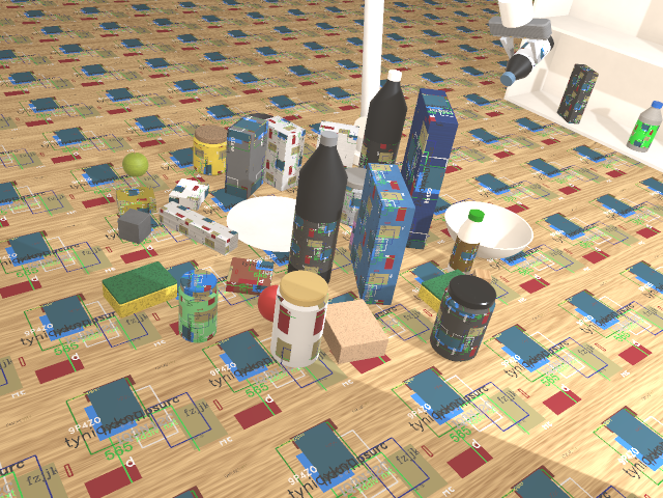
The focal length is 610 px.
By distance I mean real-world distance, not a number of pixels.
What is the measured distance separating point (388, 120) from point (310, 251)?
16.66 inches

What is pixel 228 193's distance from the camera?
1447 mm

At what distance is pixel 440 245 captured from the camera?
1392mm

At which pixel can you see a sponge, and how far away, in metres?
(139,288), 1.065 metres

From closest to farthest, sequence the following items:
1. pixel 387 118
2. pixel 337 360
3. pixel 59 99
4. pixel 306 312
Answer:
pixel 306 312 → pixel 337 360 → pixel 387 118 → pixel 59 99

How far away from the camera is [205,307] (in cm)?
98.3

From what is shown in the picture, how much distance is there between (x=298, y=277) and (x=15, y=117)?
3.696 feet

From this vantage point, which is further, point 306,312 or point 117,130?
point 117,130

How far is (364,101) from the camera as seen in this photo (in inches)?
62.09

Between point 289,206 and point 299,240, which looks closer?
point 299,240

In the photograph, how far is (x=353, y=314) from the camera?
108.8 centimetres

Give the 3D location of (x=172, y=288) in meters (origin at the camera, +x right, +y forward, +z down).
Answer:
(-0.292, 1.098, 0.073)

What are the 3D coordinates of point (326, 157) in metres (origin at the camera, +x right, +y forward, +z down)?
(-0.009, 1.056, -0.159)

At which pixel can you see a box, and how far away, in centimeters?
(246,156), 137.6 centimeters

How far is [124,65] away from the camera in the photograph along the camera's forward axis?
6.732ft

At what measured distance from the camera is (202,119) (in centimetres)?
177.4

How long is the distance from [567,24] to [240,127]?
4.287ft

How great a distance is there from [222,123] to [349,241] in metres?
0.652

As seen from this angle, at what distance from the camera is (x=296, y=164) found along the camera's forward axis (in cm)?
148.5
